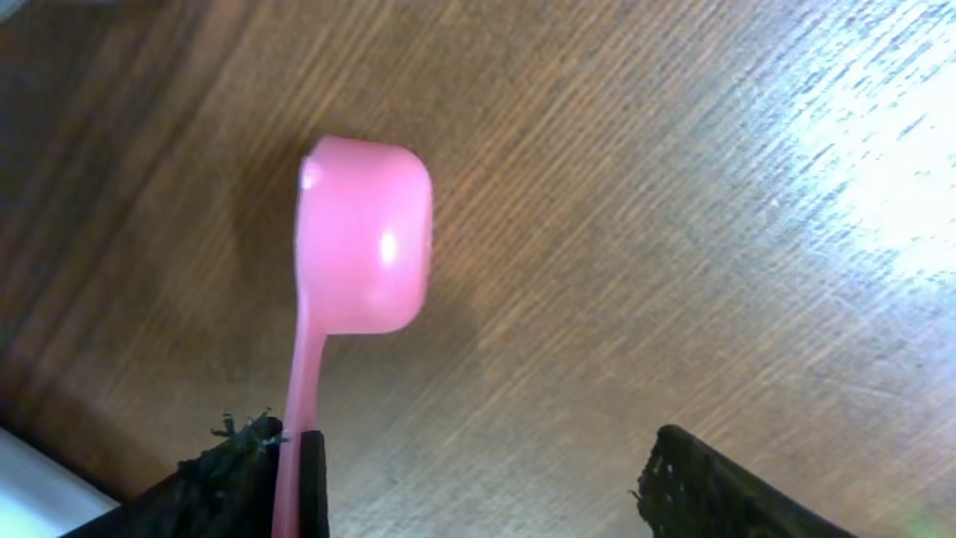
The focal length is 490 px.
[INFO] TCP to the pink plastic scoop at pixel x=363, y=226 along tool axis: 3.8 centimeters
[INFO] side offset the pink plastic scoop at pixel x=363, y=226: 2.6 centimeters left
